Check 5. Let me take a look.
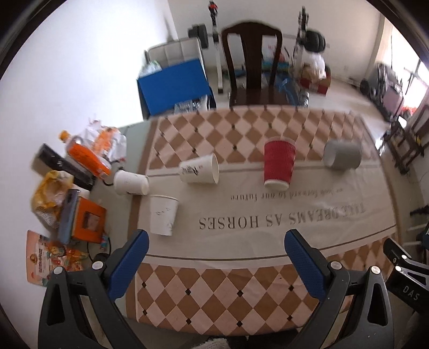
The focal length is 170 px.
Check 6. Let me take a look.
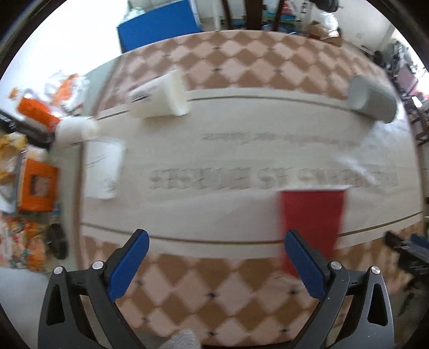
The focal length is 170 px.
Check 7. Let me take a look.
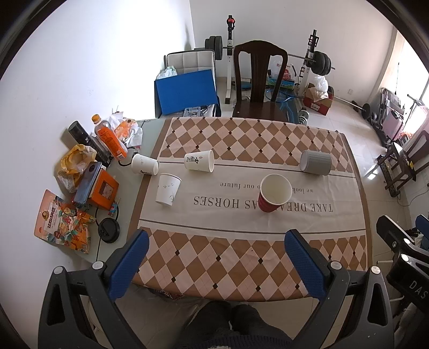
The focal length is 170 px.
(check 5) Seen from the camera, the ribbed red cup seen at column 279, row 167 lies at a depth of 365mm.
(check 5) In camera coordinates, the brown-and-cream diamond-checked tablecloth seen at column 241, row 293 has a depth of 310mm.
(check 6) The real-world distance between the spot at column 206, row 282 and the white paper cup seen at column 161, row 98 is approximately 276mm.
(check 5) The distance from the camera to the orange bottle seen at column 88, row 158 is 391mm.
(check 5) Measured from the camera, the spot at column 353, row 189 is 369mm away.
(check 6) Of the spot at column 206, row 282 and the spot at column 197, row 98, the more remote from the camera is the spot at column 197, row 98.
